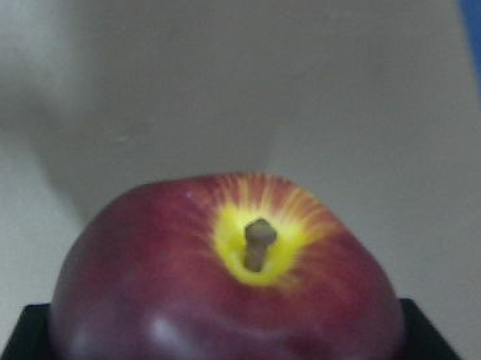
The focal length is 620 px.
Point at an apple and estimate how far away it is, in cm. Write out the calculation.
Position in the image: (214, 294)
Edge pixels: (54, 294), (394, 294)
Span in pixels = 394 - 54 = 340 px
Actual span ~ 7.7 cm
Distance = focal length * actual span / span in pixels = 620 * 7.7 / 340 = 14.0 cm
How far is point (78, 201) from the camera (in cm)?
19.8
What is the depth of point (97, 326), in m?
0.128
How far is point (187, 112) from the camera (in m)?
0.191
